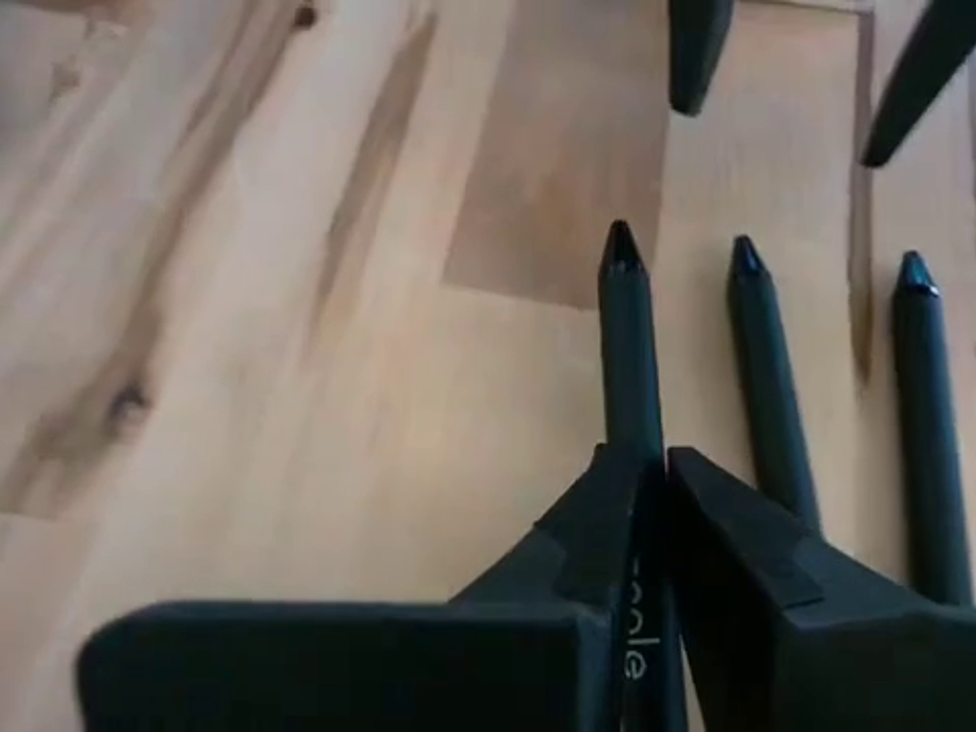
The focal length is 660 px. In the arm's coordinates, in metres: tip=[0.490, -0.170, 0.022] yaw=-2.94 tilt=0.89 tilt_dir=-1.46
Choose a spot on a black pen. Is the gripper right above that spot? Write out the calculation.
Black pen: at (928, 428)
Where the gripper would land: (630, 514)
Gap right in the picture ≈ 0.060 m
Gap up in the picture ≈ 0.017 m
Picture right, in the arm's axes = (cos(yaw), sin(yaw)) = (cos(-2.94), sin(-2.94)) = (-0.980, -0.200)
Picture up, in the arm's axes = (-sin(yaw), cos(yaw)) = (0.200, -0.980)
Move = gap right · picture right + gap up · picture up = 0.060 · (-0.980, -0.200) + 0.017 · (0.200, -0.980) = (-0.055, -0.029) m
Goal = tip + move = (0.490, -0.170) + (-0.055, -0.029) = (0.435, -0.199) m
Distance to move = √((-0.055)² + (-0.029)²) = 0.062 m
Lined up (within 0.02 m)? 0.062 ≥ 0.02, so no
